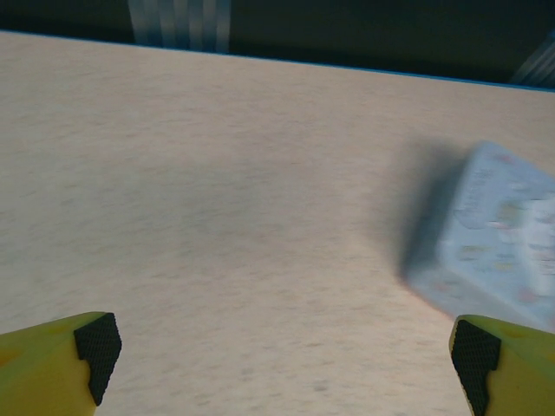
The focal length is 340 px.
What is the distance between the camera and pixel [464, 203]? 31.5cm
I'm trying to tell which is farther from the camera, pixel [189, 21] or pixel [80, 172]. Pixel [189, 21]
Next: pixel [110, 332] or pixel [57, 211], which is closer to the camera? Pixel [110, 332]
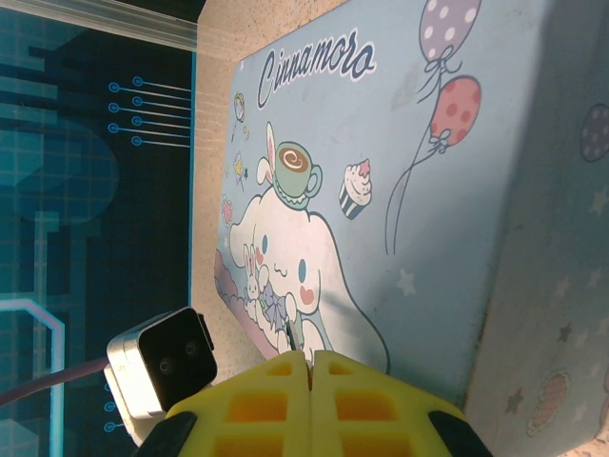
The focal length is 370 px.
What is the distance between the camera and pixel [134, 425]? 18.0cm
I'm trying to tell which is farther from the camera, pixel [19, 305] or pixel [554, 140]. Pixel [19, 305]
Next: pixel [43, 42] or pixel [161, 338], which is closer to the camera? Pixel [161, 338]
